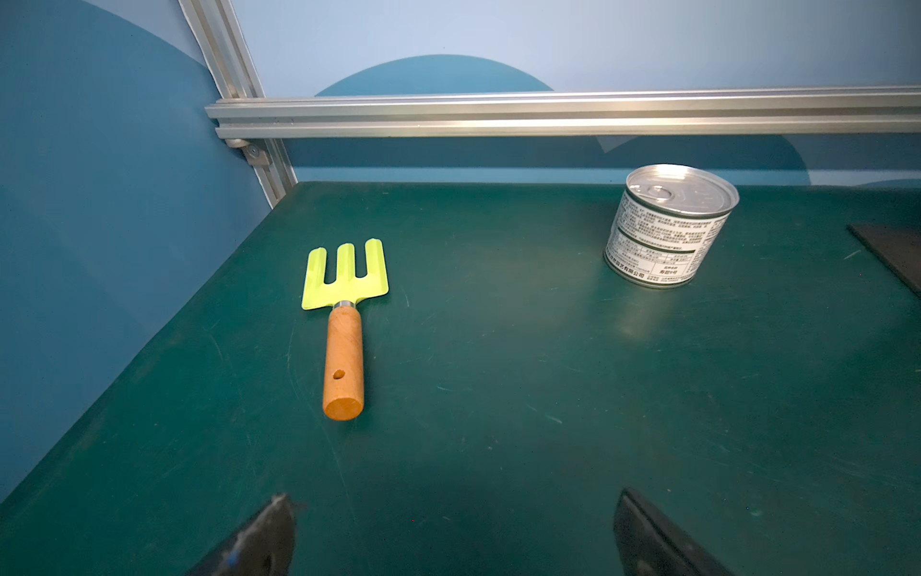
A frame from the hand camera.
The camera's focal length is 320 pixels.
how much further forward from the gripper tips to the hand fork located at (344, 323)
13 cm along the approach axis.
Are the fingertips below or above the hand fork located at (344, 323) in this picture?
The fingertips appear below the hand fork located at (344, 323) in the picture.
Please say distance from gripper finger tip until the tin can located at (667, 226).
About 22 cm straight-line.
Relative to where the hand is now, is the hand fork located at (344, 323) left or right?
Left, as far as I can tell.
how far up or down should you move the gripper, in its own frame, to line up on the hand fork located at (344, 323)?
Move the gripper 2 cm down.
